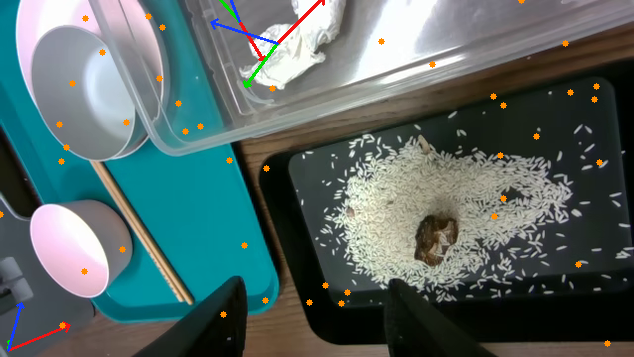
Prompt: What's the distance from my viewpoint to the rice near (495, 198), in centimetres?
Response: 25.3

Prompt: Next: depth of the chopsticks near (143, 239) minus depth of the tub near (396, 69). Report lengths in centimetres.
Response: 13.7

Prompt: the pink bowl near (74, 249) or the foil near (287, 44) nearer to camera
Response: foil

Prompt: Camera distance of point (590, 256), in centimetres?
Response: 24.5

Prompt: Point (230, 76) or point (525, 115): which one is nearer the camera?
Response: point (525, 115)

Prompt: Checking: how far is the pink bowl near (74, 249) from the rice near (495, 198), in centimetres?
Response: 47.1

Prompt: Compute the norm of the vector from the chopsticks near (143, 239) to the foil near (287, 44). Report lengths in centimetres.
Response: 29.4

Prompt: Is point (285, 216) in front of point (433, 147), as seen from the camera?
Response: no

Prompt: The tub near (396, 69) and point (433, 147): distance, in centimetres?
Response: 6.7

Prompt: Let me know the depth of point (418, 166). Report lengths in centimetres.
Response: 26.3

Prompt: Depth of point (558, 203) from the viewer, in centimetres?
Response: 24.0

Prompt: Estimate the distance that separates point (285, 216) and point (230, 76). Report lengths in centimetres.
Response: 13.7

